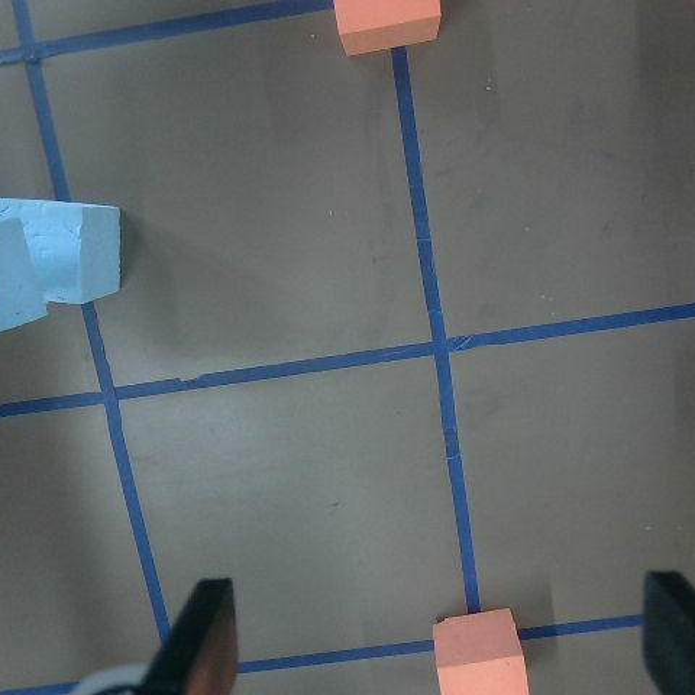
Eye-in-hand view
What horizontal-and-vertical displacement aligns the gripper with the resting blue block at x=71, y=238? Left: 0.204 m / up: 0.102 m.
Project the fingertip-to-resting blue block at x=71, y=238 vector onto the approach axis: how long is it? Approximately 0.258 m.
